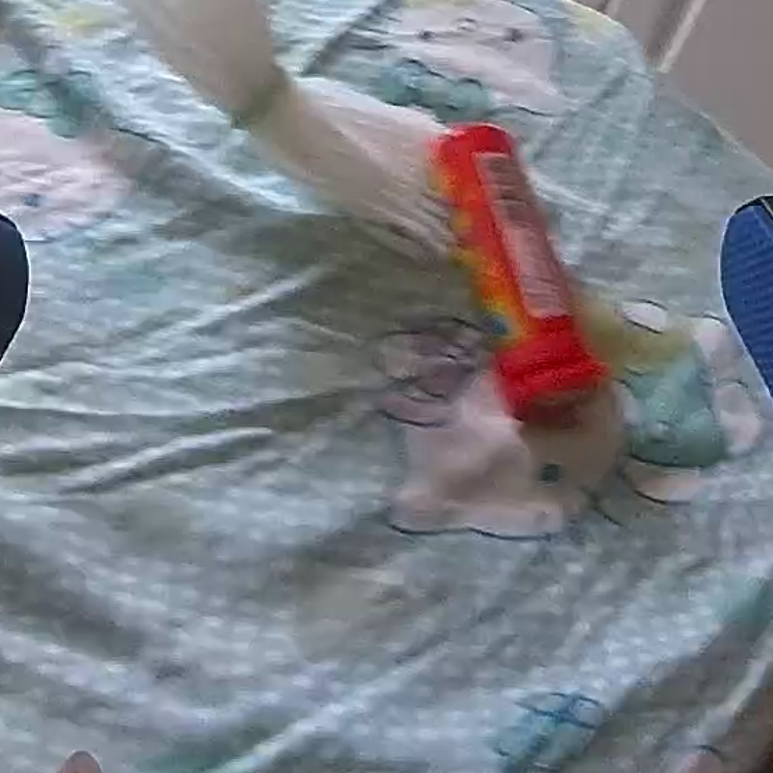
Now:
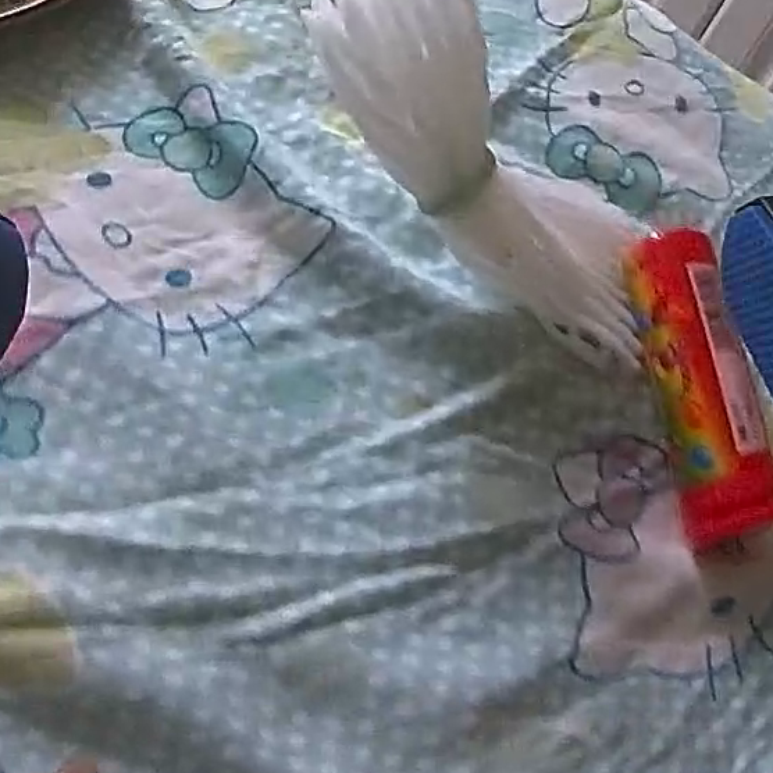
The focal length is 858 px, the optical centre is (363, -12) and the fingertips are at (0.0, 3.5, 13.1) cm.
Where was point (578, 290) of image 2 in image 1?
[381, 188]
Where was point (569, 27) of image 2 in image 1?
out of view
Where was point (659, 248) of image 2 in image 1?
[456, 143]
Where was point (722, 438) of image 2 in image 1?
[515, 304]
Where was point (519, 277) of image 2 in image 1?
[329, 181]
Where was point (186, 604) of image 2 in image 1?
[31, 456]
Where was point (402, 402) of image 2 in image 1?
[226, 290]
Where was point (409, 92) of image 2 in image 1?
[194, 20]
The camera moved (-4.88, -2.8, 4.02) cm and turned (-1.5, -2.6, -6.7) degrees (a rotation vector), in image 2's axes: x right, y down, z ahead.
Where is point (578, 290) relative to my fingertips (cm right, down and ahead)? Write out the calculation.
Match in image 1: (381, 188)
Lens distortion: too large to triangulate
Depth ≈ 22.1 cm
Right of the camera ≈ 5.9 cm
Down from the camera ≈ 8.3 cm
From the fingertips = (right, down, depth) - fingertips = (5.9, 8.3, 22.1) - (0.0, 3.5, 13.1) = (5.9, 4.8, 9.0) cm
Between the fingers? no
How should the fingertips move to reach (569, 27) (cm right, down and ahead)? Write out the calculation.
Match in image 1: out of view, so can't triangulate
Depth ≈ 35.2 cm
Right of the camera = (x - centre x) · depth / focal length = (569 - 363) · 35.2 / 858 = 8.5 cm
Down from the camera = (y - centre y) · depth / focal length = (27 - (-12)) · 35.2 / 858 = 1.6 cm
From the fingertips = (right, down, depth) - fingertips = (8.5, 1.6, 35.2) - (0.0, 3.5, 13.1) = (8.5, -1.9, 22.1) cm
Between the fingers? no
